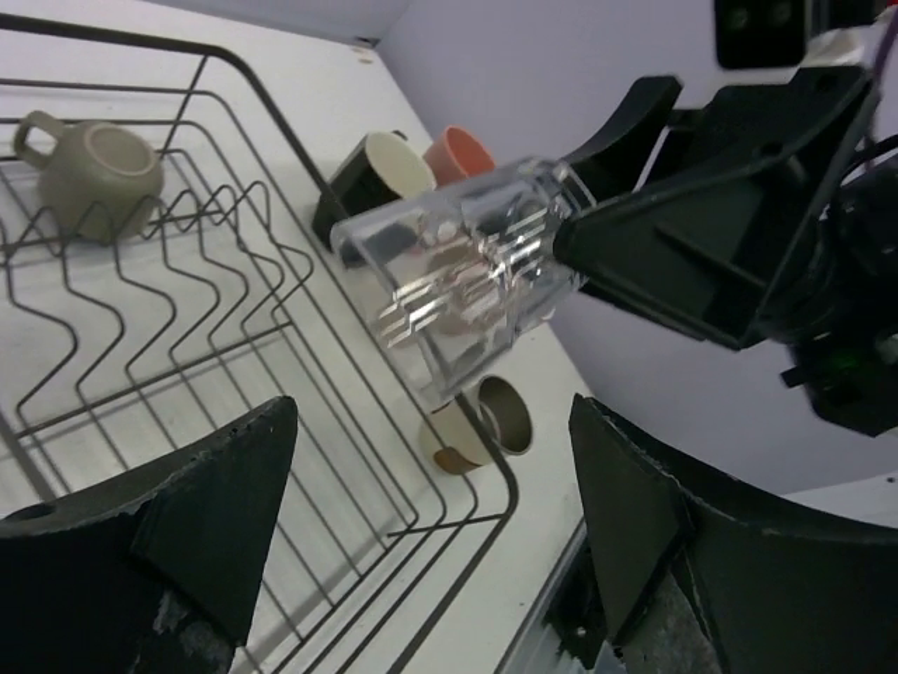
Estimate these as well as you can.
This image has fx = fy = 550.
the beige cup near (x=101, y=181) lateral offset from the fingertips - left by 0.21 m
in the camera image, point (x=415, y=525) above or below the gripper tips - below
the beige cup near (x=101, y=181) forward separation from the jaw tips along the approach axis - 0.22 m
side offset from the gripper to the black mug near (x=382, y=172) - left by 0.06 m
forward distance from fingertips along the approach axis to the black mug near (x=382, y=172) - 0.36 m
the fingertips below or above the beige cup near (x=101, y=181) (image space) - below
